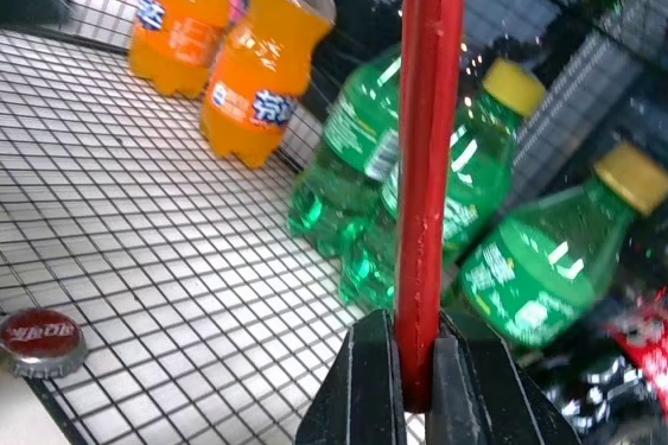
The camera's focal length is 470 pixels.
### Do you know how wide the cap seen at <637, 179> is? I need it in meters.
0.020 meters

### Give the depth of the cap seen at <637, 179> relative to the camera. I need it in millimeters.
199 millimeters

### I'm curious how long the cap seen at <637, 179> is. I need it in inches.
1.2 inches

